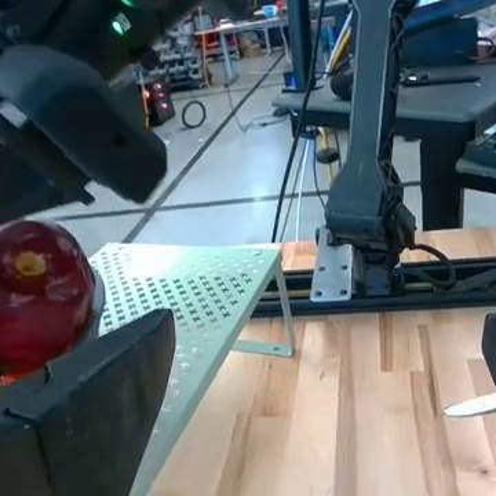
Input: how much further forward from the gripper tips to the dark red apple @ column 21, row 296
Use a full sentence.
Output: Depth-wise, along the approach, the dark red apple @ column 21, row 296 lies in front of the fingers by 9.1 centimetres.
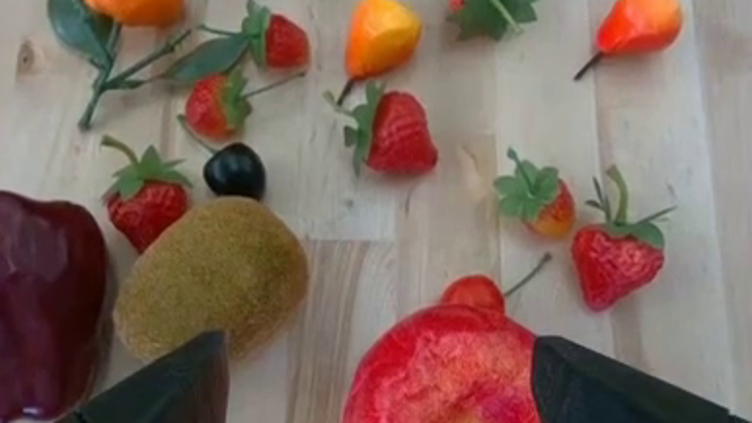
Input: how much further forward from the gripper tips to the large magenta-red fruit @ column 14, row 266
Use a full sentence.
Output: Depth-wise, along the approach, the large magenta-red fruit @ column 14, row 266 lies in front of the fingers by 9.8 centimetres.
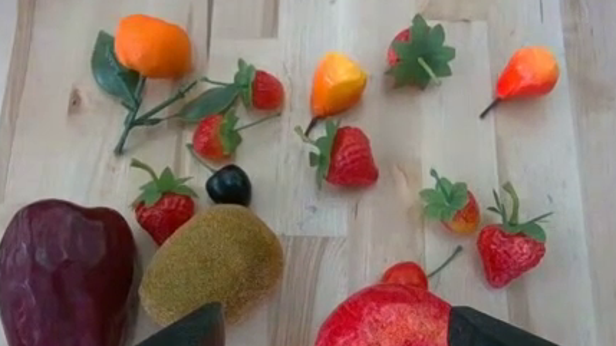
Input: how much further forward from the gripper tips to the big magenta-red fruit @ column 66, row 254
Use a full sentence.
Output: Depth-wise, along the approach, the big magenta-red fruit @ column 66, row 254 lies in front of the fingers by 9.8 centimetres.
